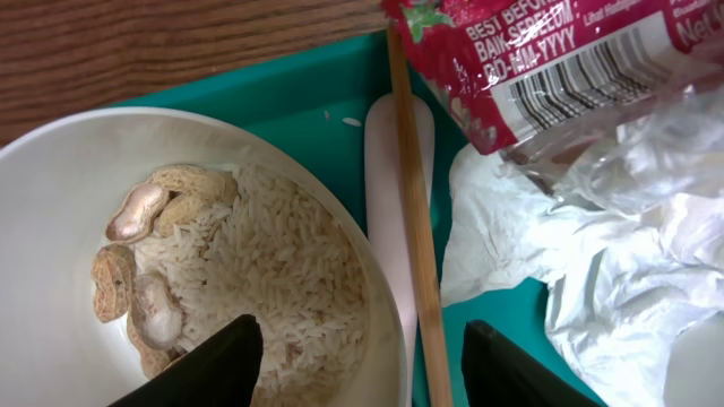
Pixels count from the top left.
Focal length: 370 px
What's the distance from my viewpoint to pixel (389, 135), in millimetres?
around 114 mm
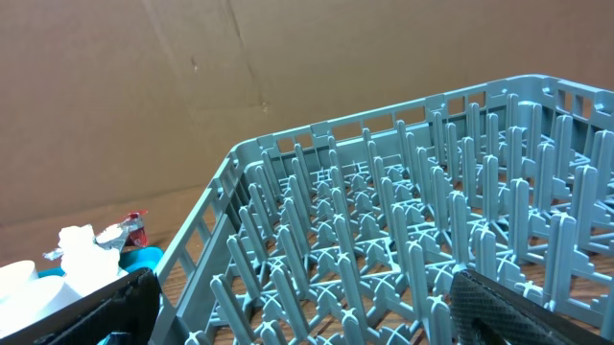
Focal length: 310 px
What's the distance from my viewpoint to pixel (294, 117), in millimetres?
around 599 mm
